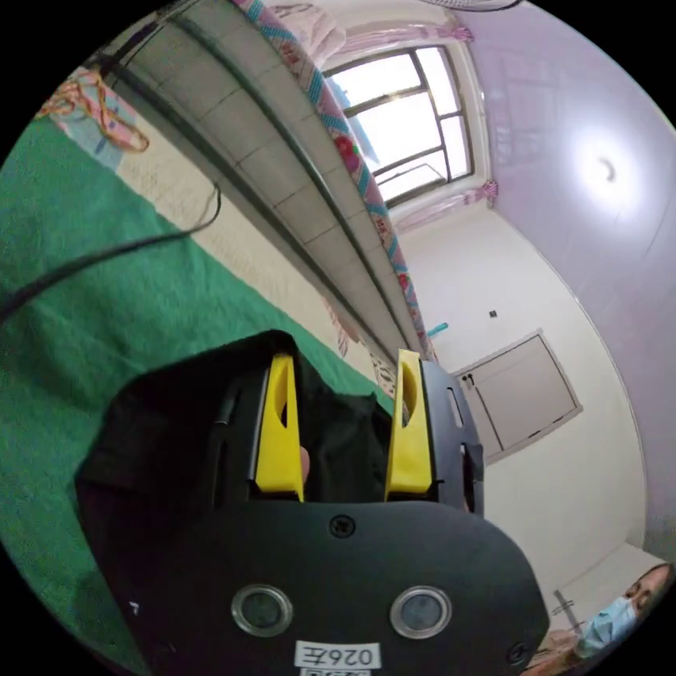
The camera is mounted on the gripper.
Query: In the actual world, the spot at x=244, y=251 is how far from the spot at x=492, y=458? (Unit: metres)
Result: 3.15
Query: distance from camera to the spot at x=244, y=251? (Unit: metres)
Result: 0.40
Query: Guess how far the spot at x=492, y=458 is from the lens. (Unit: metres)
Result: 2.09
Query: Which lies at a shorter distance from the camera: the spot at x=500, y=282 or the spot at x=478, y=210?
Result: spot at x=500, y=282
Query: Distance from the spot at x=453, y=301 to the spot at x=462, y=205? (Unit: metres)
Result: 1.97
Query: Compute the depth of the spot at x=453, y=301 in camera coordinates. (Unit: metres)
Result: 3.16
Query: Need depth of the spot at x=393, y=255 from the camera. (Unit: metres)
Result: 1.27
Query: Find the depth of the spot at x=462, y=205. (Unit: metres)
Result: 3.35
